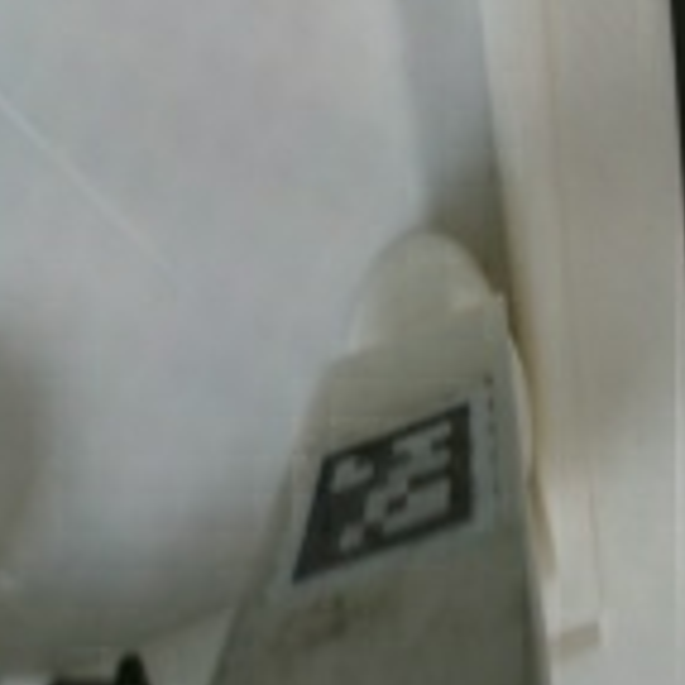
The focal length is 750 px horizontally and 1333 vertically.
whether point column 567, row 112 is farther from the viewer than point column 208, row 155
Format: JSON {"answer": false}
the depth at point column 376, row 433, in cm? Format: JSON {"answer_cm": 10.2}
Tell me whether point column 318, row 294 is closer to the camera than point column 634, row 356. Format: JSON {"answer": false}
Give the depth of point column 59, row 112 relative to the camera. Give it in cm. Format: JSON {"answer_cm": 14.8}
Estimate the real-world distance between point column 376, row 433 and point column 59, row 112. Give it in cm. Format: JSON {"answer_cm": 8.0}
